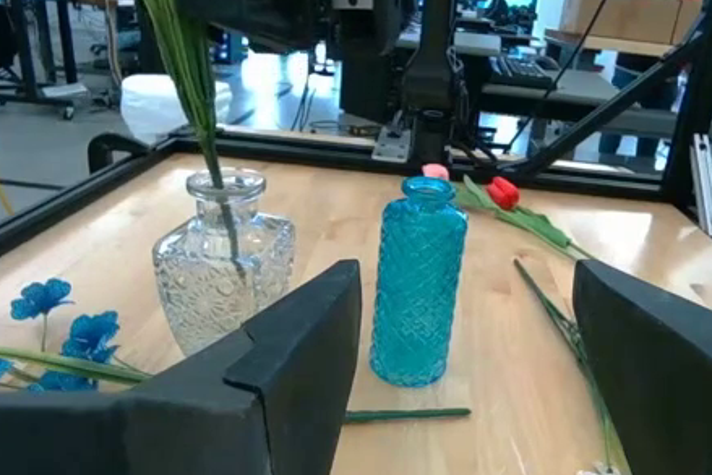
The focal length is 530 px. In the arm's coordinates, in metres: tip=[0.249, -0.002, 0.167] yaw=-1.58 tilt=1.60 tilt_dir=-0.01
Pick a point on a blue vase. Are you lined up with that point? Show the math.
Blue vase: at (422, 221)
Going straight down, the gripper lands: below the picture
Gap right in the picture: about -0.004 m
Gap up in the picture: about 0.192 m
Picture right, in the arm's axes = (cos(yaw), sin(yaw)) = (cos(-1.58), sin(-1.58)) = (-0.009, -1.000)
Picture up, in the arm's axes = (-sin(yaw), cos(yaw)) = (1.000, -0.009)
Move = gap right * picture right + gap up * picture up = -0.004 * (-0.009, -1.000) + 0.192 * (1.000, -0.009) = (0.192, 0.002) m
Goal = tip + move = (0.249, -0.002) + (0.192, 0.002) = (0.441, 0.000) m
Distance to move = sqrt(0.192^2 + 0.002^2) = 0.192 m
Lined up (within 0.02 m)? 0.192 >= 0.02, so no
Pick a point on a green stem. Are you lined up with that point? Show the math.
Green stem: at (422, 414)
Going straight down, the gripper lands: below the picture
Gap right in the picture: about 0.007 m
Gap up in the picture: about 0.168 m
Picture right, in the arm's axes = (cos(yaw), sin(yaw)) = (cos(-1.58), sin(-1.58)) = (-0.009, -1.000)
Picture up, in the arm's axes = (-sin(yaw), cos(yaw)) = (1.000, -0.009)
Move = gap right * picture right + gap up * picture up = 0.007 * (-0.009, -1.000) + 0.168 * (1.000, -0.009) = (0.168, -0.009) m
Goal = tip + move = (0.249, -0.002) + (0.168, -0.009) = (0.417, -0.011) m
Distance to move = sqrt(0.168^2 + (-0.009)^2) = 0.168 m
Lined up (within 0.02 m)? 0.168 >= 0.02, so no
